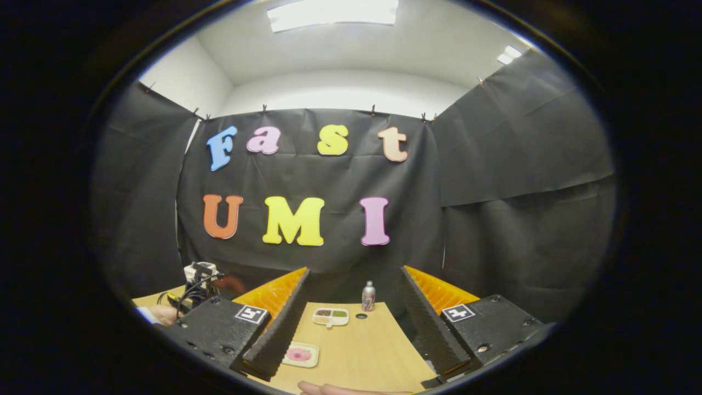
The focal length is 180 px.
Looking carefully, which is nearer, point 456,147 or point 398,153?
point 456,147

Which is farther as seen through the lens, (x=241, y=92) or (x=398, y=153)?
(x=241, y=92)

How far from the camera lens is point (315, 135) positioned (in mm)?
1026

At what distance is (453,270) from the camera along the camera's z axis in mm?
831

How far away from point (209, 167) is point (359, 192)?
1.029 m

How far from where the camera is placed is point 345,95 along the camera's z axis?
1422mm

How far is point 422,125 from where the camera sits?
3.533 ft

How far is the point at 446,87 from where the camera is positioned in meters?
1.559

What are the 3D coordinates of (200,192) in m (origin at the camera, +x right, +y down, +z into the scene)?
(-1.002, -0.065, 0.849)

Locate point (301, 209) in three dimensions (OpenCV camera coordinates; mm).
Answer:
(-289, 54, 978)

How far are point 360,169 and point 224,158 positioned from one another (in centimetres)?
90.0

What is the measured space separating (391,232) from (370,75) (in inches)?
72.49

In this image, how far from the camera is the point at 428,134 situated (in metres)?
1.076

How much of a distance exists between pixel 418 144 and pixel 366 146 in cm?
34.8

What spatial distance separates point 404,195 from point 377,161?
28.1cm

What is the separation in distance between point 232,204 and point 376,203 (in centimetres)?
86.8

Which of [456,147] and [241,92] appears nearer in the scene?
[456,147]

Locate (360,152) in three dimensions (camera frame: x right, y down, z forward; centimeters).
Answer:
(5.2, -33.9, 104.9)

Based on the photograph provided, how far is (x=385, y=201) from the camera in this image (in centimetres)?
100.8

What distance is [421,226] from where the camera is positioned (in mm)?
1002

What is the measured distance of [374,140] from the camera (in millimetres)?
1056
